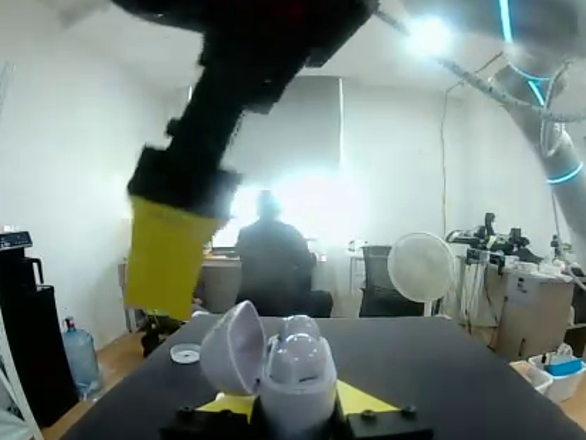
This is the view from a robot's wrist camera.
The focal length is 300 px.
[request] Depth comparison between point (83, 311) and the open case at pixel (297, 365): which is farther?
[reply] Point (83, 311)
[request] In this picture, how far from the camera is point (80, 304) in centimeters? Round it. Write numbers in words.
[reply] One hundred seventy-two centimetres
[request] What distance separates point (275, 366) from the camera in centimeters? Round it. Write numbers in words.
[reply] Eight centimetres
